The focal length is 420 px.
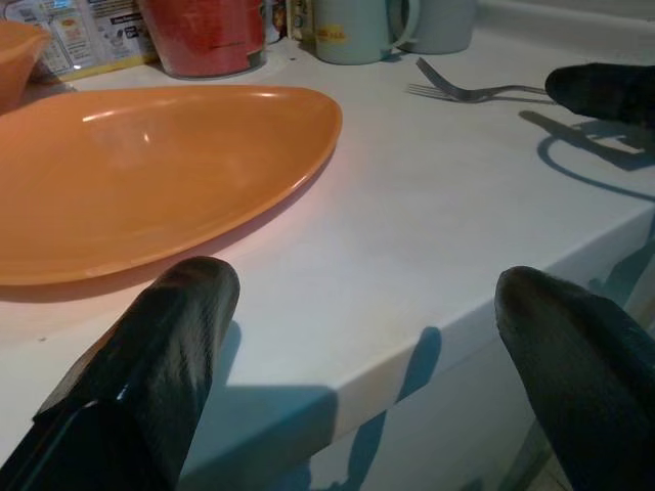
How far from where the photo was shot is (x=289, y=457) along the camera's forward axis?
0.138m

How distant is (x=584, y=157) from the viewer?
0.809 feet

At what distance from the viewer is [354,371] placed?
13.8cm

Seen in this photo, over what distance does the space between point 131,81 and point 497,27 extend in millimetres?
395

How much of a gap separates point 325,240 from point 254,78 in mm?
270

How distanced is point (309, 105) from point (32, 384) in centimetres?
22.5

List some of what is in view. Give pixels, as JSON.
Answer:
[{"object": "plate", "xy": [132, 173]}]

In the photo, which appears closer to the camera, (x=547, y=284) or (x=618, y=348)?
(x=618, y=348)

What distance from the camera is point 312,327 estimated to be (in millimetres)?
154

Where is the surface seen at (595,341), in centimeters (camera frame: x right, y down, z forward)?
(4.4, 1.6, 6.7)

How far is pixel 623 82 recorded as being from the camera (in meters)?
0.224

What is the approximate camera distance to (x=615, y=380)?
62 millimetres

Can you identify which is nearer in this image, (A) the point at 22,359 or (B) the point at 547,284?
(B) the point at 547,284

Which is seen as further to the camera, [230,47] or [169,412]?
[230,47]

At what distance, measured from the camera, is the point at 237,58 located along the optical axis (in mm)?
398

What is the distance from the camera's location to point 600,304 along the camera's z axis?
7.4cm

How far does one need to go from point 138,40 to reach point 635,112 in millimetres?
449

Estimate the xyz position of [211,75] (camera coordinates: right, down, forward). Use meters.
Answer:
(-0.113, -0.163, 0.399)
